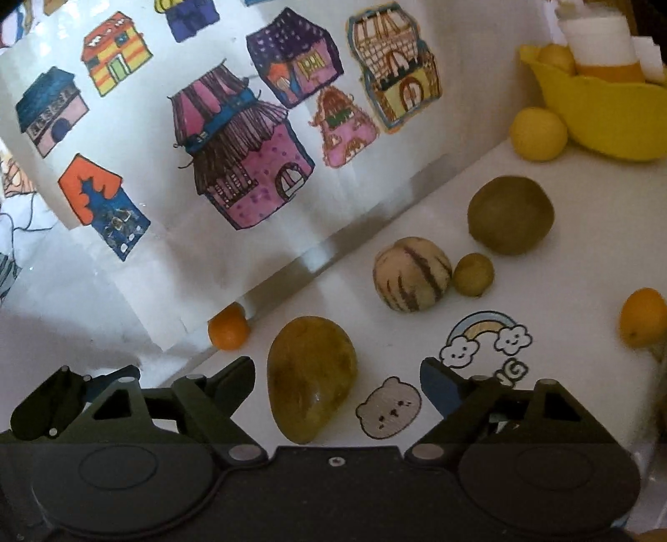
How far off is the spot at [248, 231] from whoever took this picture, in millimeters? About 220 millimeters.
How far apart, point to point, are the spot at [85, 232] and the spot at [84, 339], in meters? About 0.099 meters.
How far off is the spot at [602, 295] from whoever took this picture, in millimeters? About 150 millimeters.
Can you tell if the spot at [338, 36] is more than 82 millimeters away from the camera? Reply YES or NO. YES.
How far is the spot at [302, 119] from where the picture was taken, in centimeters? About 19.3 centimeters.
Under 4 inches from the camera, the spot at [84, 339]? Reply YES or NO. NO.
